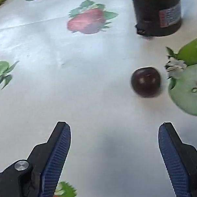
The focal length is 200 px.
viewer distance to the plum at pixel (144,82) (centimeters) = 17.5
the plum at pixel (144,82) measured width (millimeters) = 28
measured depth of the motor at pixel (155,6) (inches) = 7.9
